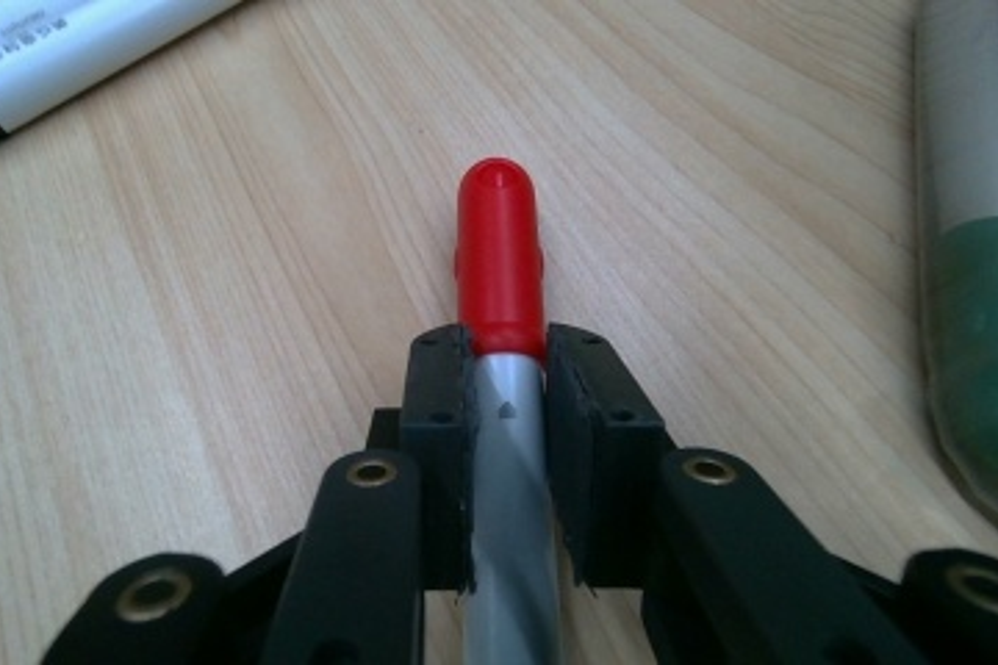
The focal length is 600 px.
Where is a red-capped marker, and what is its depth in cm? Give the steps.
Location: (500, 256)
Edge pixels: (455, 262), (541, 259)
Span in pixels = √((541 − 455)² + (262 − 259)²) = 86 px
Physical span ≈ 1.5 cm
Distance = focal length × physical span ÷ span in pixels = 600 × 1.5 ÷ 86 = 10.5 cm
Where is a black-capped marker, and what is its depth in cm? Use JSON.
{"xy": [40, 84], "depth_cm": 13.7}
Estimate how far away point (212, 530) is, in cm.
10.5
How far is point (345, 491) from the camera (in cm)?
6.3
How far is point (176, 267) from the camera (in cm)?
12.9
